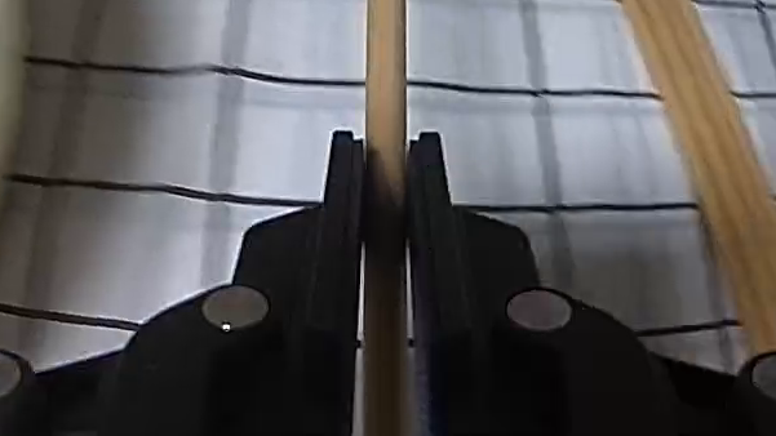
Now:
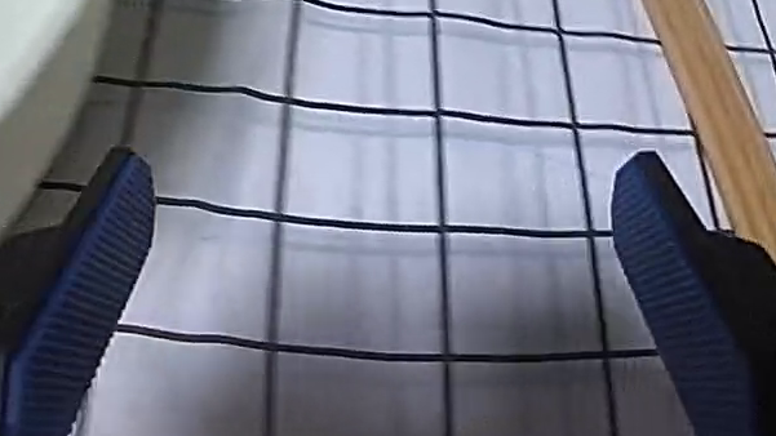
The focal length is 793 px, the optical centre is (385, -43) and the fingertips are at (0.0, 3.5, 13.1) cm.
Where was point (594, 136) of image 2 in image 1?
[581, 220]
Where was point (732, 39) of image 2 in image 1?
[742, 83]
